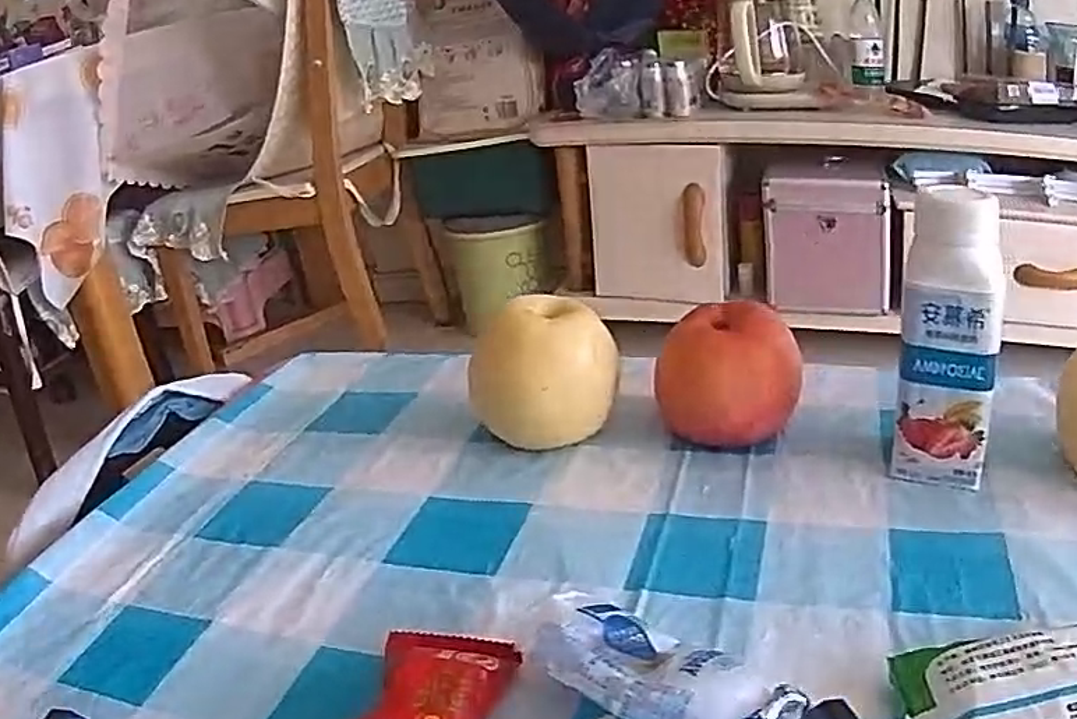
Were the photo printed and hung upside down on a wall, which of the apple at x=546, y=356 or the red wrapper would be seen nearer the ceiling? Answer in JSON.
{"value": "the red wrapper"}

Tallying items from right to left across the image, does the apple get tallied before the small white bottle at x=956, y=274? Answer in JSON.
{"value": "no"}

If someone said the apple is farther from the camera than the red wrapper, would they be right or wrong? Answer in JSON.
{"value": "right"}

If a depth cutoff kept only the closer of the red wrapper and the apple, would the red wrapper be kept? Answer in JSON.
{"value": "yes"}

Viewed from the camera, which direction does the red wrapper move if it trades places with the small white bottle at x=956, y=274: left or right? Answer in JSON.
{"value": "right"}

